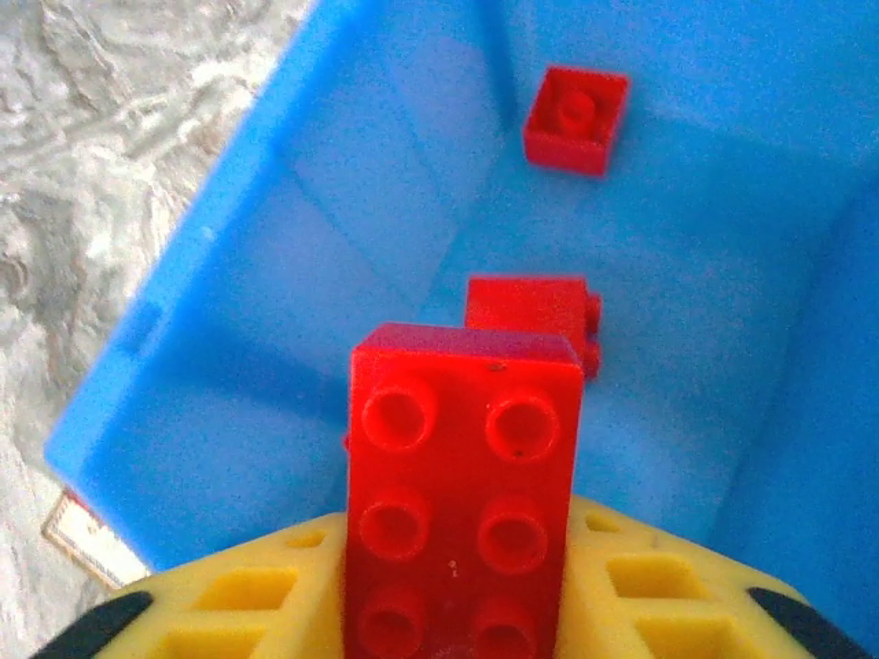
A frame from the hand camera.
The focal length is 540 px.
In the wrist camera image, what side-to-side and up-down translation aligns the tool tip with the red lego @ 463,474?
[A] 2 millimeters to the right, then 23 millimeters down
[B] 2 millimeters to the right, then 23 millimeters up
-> [B] 2 millimeters to the right, then 23 millimeters up
